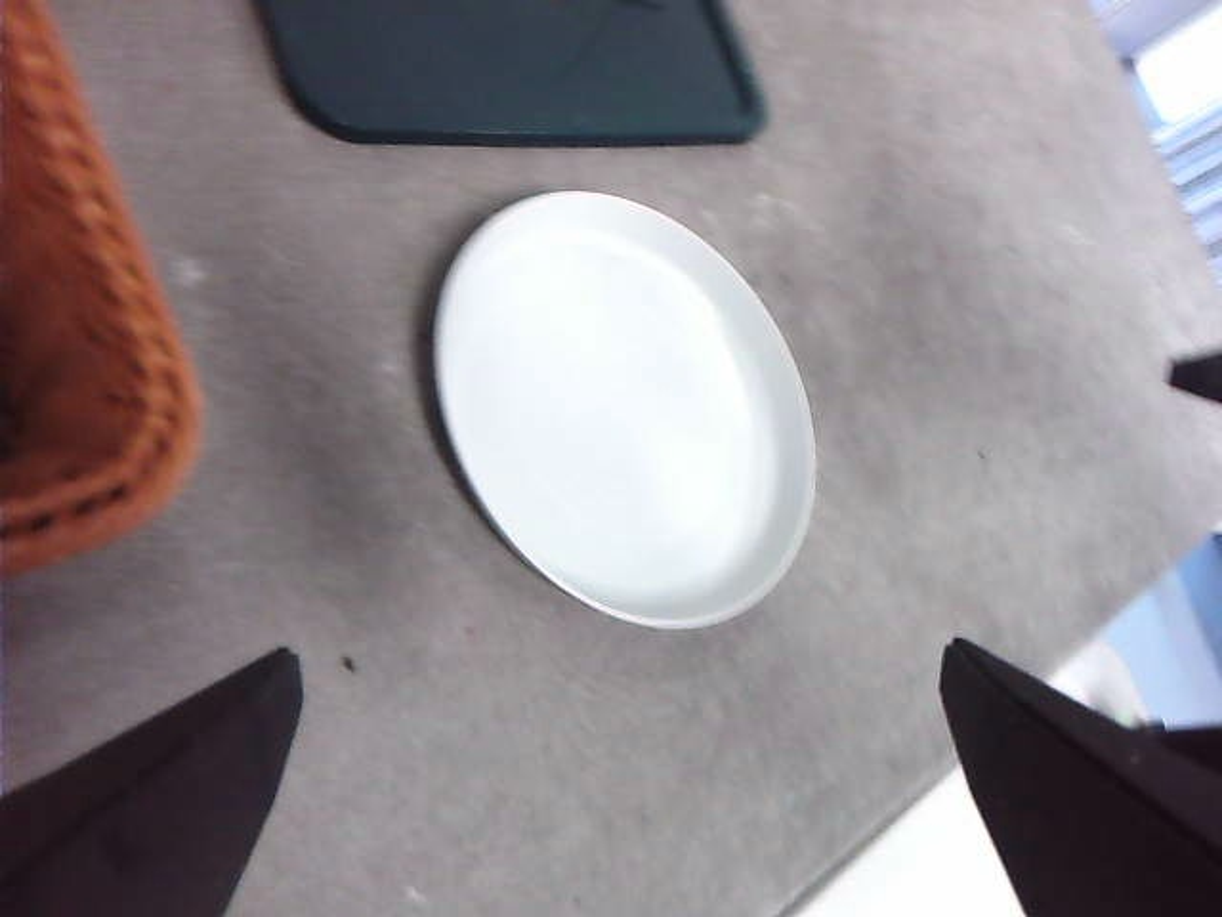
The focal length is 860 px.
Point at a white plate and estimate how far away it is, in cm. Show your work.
Pixel: (619, 402)
Endpoints: (493, 214), (753, 604)
Size in the image = √((753 − 493)² + (604 − 214)²) = 469 px
True size ≈ 19.0 cm
Distance from the camera = focal length × true size ÷ size in the image = 860 × 19.0 ÷ 469 = 34.8 cm
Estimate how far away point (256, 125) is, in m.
0.32
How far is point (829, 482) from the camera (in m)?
0.44
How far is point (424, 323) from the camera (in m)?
0.33
